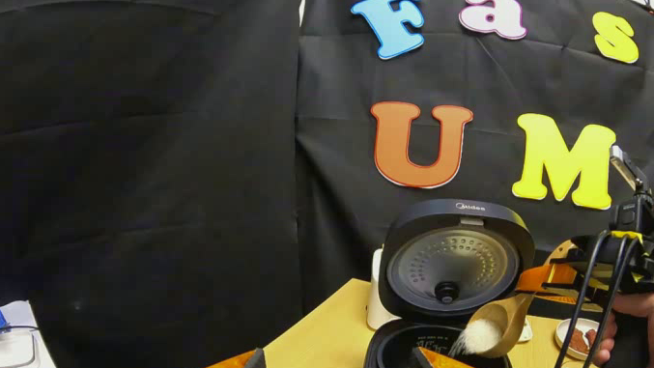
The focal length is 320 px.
Does the camera see the spot at pixel (105, 98) from a shorter distance than the spot at pixel (196, 201)?
A: No
B: Yes

B

How far back from the lens is the spot at pixel (148, 276)?
A: 146.1 cm
B: 67.5 cm

B

Say the depth of the spot at pixel (173, 301).
A: 72.7 cm
B: 133.8 cm

A

